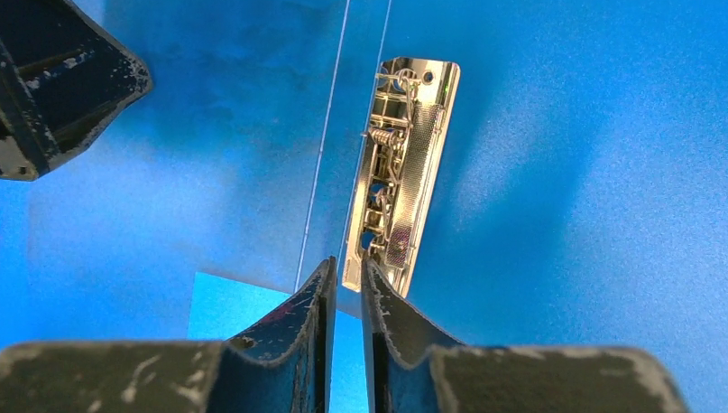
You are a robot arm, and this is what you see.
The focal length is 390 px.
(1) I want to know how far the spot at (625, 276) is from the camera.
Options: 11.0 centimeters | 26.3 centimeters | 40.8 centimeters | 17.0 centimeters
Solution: 17.0 centimeters
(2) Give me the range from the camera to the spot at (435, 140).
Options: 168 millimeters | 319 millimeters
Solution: 168 millimeters
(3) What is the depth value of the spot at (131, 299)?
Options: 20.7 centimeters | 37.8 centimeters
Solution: 20.7 centimeters
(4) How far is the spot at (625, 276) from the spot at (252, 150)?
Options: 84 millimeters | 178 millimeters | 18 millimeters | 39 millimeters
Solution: 178 millimeters
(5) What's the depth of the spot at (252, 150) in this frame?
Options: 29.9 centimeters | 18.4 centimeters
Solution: 18.4 centimeters
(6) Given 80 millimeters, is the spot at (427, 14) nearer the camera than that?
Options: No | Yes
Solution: No
